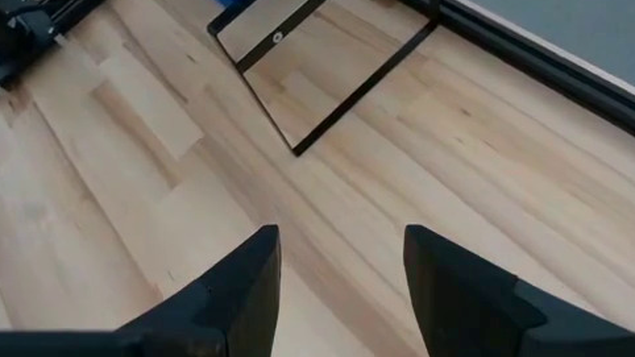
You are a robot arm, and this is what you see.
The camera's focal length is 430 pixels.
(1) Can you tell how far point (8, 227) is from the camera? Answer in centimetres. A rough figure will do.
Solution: 48 cm
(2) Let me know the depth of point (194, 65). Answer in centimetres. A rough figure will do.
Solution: 50 cm
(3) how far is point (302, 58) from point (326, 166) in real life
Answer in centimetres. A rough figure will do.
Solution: 14 cm
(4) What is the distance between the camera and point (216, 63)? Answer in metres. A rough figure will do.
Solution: 0.50 m
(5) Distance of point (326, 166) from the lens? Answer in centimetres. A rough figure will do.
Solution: 41 cm
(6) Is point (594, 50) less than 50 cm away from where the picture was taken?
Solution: no
